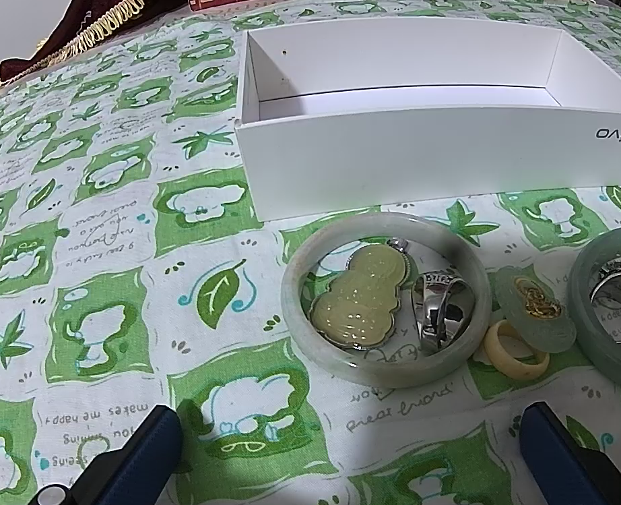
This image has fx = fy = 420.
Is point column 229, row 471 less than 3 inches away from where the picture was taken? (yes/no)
no

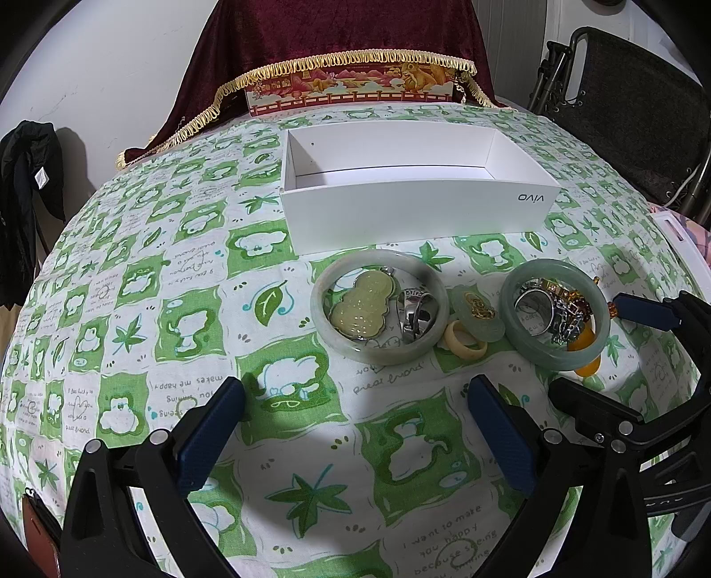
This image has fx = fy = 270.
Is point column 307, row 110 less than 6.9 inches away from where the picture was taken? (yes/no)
no

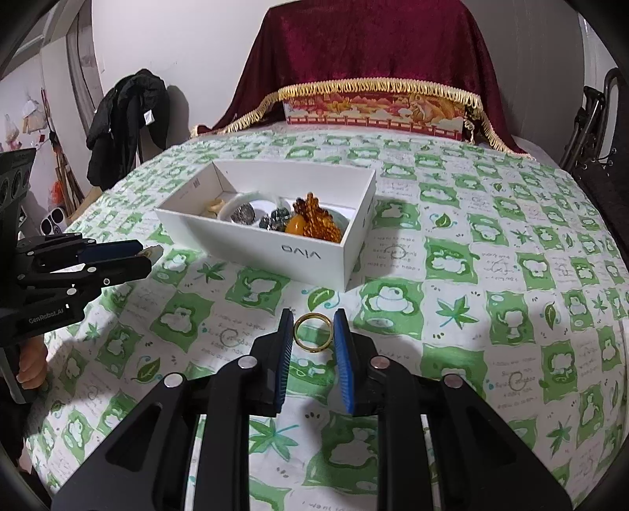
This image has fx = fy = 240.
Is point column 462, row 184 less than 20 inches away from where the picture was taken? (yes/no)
yes

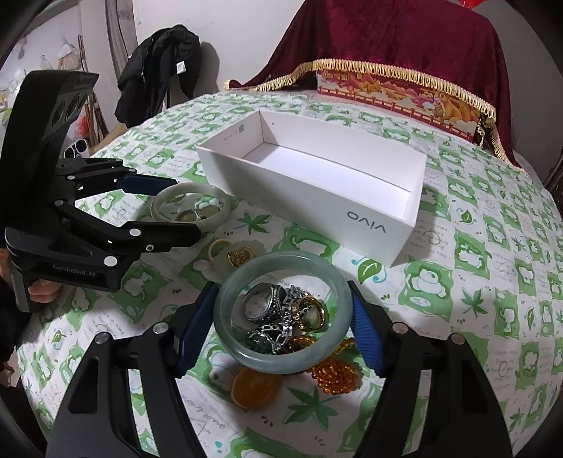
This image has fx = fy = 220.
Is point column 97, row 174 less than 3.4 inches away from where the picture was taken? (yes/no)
no

